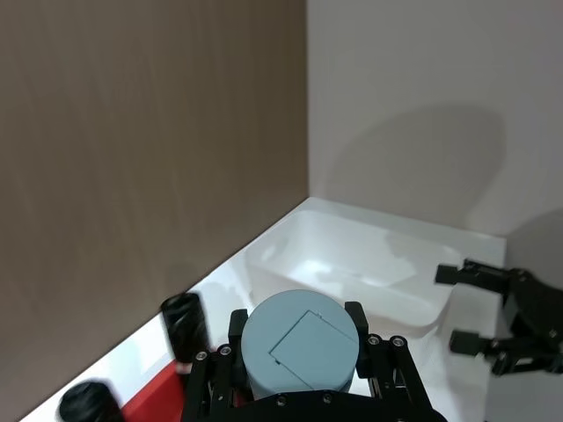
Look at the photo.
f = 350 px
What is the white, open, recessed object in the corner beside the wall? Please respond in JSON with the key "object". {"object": "basin"}
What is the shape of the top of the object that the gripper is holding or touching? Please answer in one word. Round
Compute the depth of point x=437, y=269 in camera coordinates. ~319mm
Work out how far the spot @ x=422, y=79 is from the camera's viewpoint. ~713mm
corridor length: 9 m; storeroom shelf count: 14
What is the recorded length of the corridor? The recorded length of the corridor is 9 m.
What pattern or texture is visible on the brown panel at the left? A faint vertical wood grain
